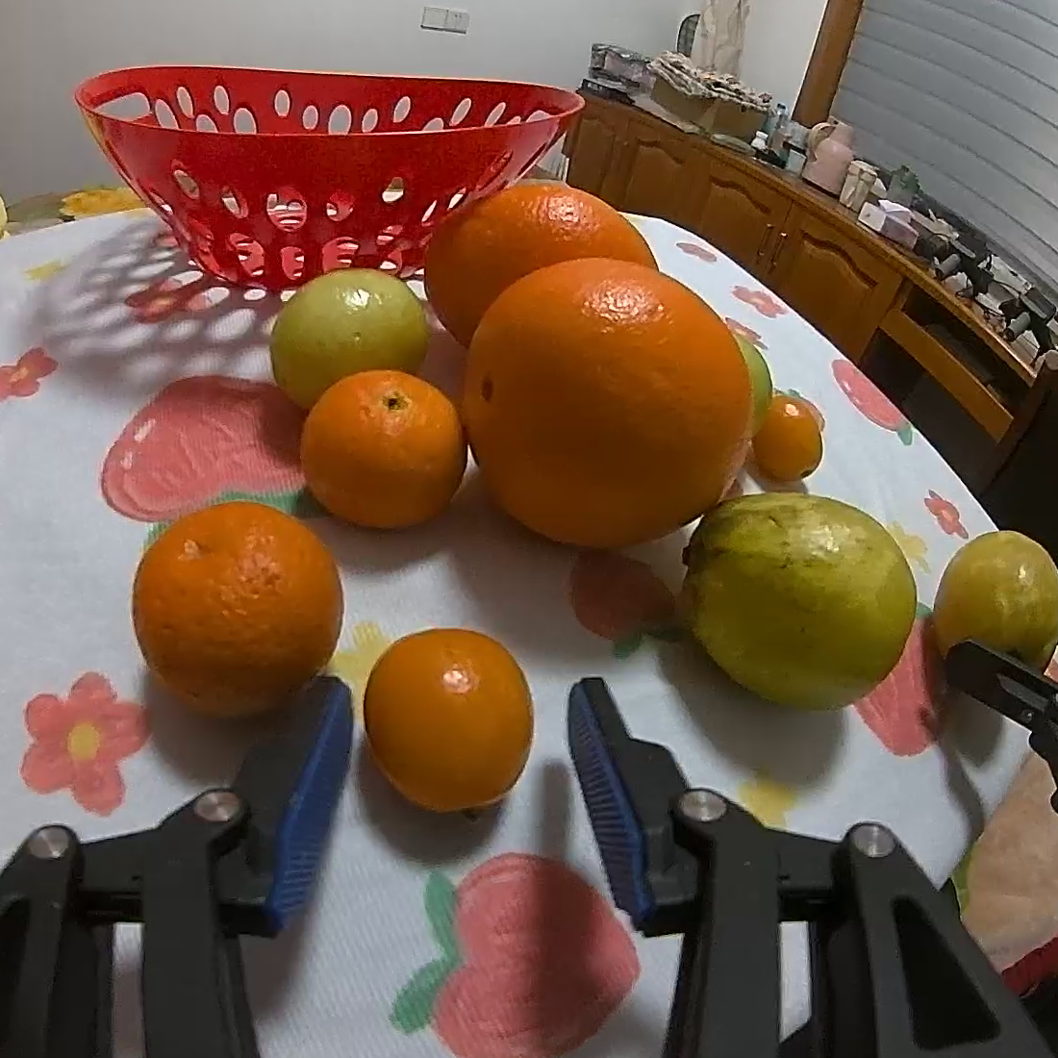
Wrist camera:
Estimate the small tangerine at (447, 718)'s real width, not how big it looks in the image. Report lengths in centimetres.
The small tangerine at (447, 718): about 3.2 centimetres.
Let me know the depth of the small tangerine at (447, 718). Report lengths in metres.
I'd estimate 0.102 metres.
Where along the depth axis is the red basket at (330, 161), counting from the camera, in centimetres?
Around 16.7 centimetres.
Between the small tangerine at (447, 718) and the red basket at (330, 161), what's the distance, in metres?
0.178 metres
